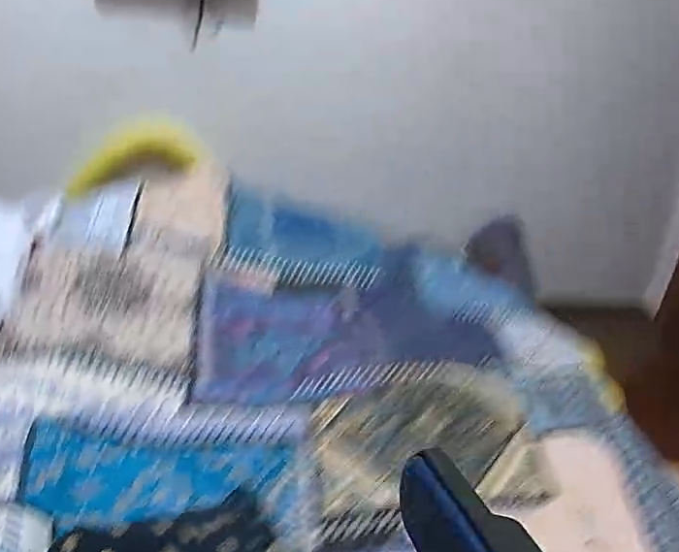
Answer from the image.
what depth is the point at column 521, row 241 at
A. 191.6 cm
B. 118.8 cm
A
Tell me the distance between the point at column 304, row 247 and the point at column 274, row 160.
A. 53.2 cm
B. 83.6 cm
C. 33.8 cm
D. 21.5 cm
B
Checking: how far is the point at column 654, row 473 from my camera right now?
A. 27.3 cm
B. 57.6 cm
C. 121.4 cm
B
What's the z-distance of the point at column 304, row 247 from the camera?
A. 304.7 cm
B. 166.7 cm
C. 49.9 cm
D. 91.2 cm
D
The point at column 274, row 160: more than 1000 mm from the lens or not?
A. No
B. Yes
B
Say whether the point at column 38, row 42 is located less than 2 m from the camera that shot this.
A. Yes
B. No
A
